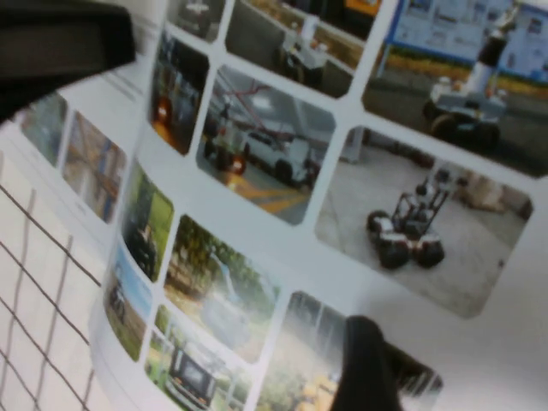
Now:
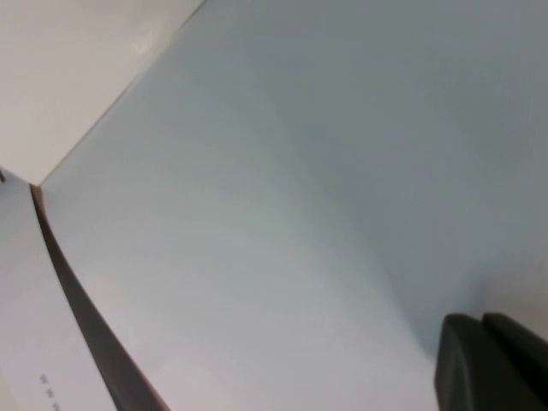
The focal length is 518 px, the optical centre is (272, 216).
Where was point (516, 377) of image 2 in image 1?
on the gripper
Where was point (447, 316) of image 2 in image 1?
on the gripper
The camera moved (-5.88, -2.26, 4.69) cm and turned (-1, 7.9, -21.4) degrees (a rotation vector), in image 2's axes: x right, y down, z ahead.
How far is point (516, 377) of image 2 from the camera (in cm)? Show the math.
Match in image 1: it moves with the camera, so can't triangulate
Estimated depth ≈ 9.0 cm
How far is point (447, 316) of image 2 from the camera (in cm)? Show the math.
Match in image 1: it moves with the camera, so can't triangulate
Estimated depth ≈ 11.5 cm
